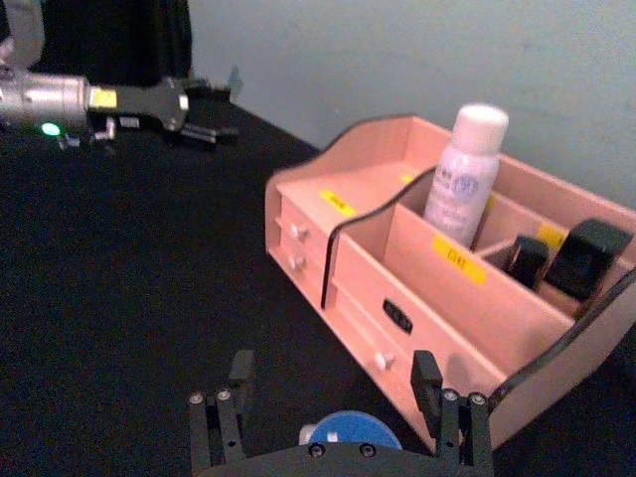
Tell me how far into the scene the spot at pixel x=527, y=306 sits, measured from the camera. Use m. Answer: Around 0.249 m.
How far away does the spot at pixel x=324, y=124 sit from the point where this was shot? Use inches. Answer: Somewhere near 27.0 in.
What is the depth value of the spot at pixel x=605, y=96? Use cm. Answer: 35.9 cm.
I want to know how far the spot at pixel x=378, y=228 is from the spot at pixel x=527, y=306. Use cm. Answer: roughly 13.2 cm
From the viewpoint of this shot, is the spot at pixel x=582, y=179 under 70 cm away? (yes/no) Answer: Yes
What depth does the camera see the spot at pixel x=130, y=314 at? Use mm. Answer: I'd estimate 349 mm.
